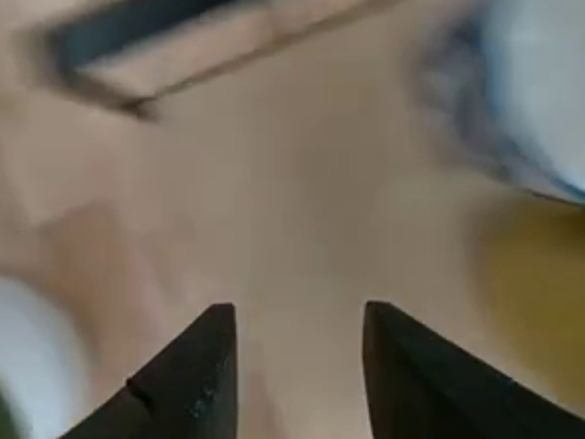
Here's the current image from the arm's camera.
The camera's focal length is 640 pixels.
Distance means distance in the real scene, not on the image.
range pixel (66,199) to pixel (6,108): 5.0 cm.
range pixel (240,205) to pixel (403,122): 7.3 cm.
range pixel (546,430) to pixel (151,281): 25.4 cm.
